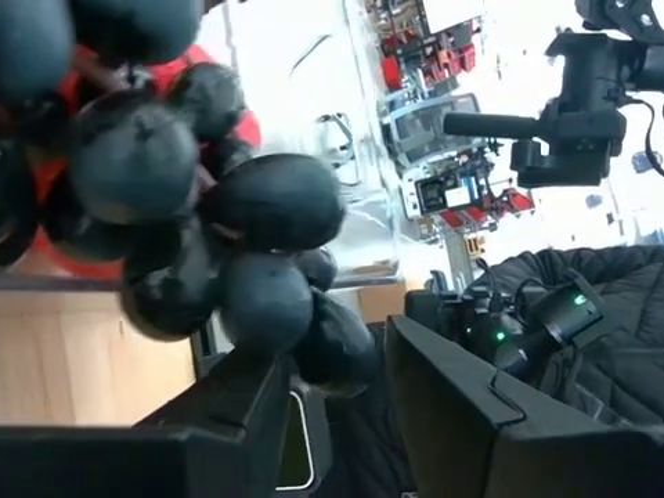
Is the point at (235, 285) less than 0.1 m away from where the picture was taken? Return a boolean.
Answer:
true
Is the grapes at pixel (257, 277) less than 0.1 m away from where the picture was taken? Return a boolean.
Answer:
true
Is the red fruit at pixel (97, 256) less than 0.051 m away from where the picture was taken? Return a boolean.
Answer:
false
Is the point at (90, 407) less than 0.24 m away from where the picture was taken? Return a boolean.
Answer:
true
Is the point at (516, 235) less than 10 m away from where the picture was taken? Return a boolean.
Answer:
true
